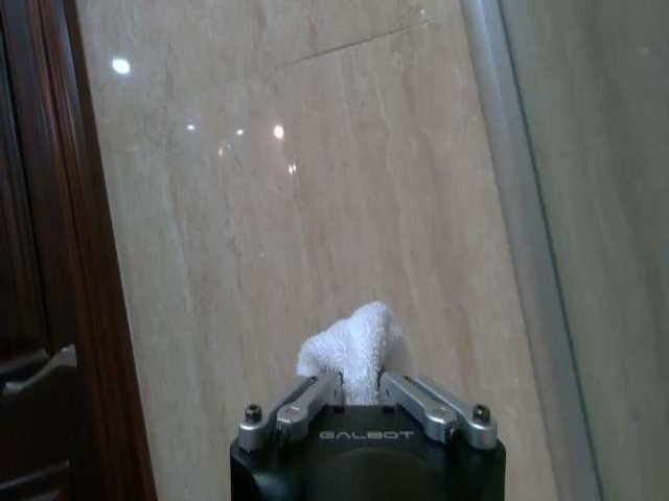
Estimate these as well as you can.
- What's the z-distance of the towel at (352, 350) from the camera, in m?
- The camera is 0.182 m from the towel at (352, 350).
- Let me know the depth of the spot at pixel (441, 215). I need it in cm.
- Somewhere near 43.7 cm.
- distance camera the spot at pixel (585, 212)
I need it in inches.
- Roughly 16.8 in.
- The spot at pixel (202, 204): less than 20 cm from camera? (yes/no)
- No.
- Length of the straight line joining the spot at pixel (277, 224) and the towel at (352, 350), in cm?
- Estimated: 28.1 cm.
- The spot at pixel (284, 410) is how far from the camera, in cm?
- Roughly 13.1 cm.
